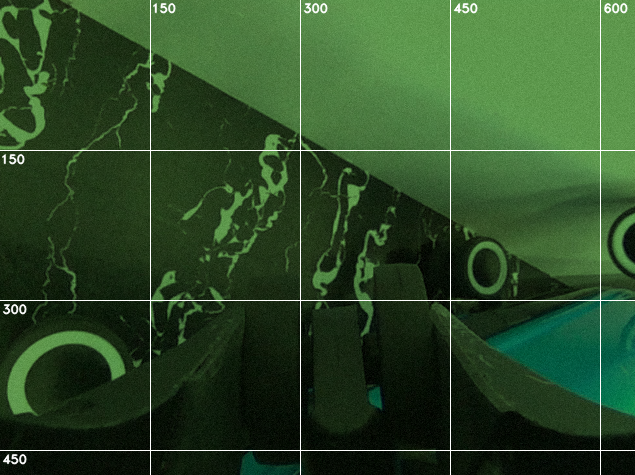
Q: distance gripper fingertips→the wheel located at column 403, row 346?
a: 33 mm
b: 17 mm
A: a
